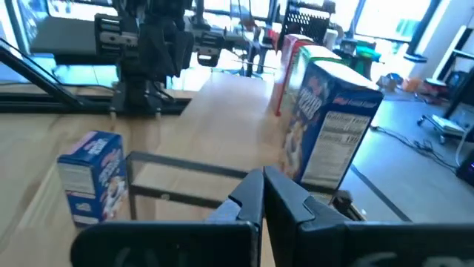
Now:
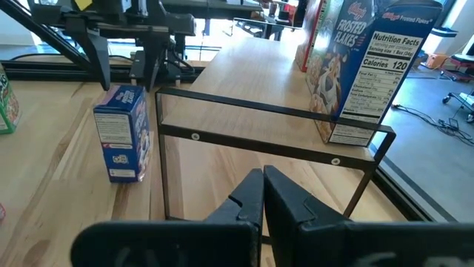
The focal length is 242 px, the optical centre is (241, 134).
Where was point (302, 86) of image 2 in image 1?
[274, 133]
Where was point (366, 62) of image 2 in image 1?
[322, 137]
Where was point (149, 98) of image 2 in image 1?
[129, 131]
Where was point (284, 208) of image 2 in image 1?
on the gripper
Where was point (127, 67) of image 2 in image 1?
[107, 98]
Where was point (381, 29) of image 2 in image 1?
[333, 109]
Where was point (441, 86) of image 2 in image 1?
[415, 108]
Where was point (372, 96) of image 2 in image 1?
[330, 164]
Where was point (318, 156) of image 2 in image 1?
hidden
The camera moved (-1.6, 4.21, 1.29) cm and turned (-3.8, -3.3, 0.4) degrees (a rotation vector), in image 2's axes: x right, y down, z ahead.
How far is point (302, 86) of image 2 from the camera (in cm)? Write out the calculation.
Same point in image 1: (274, 133)
Lens distortion: small
Corrected for the turn = (274, 133) rotated by (3.8, 3.3, -0.4) degrees = (288, 117)
Parallax in y = 117 - 86 = 31 px
Pixels from centre = 117 - 134 = -17 px
Depth = (focal length · move down - pixels from centre · move ahead) / parallax = (242 · 4.21 - (-17) · 1.29) / 31 = (1018.82 - (-21.93)) / 31 = 1040.75 / 31 = 33.6 cm
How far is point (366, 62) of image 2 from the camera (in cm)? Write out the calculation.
Same point in image 1: (322, 137)
Lens distortion: small
Corrected for the turn = (322, 137) rotated by (3.8, 3.3, -0.4) degrees = (338, 120)
Parallax in y = 120 - 62 = 58 px
Pixels from centre = 120 - 134 = -14 px
Depth = (focal length · move down - pixels from centre · move ahead) / parallax = (242 · 4.21 - (-14) · 1.29) / 58 = (1018.82 - (-18.06)) / 58 = 1036.88 / 58 = 17.9 cm
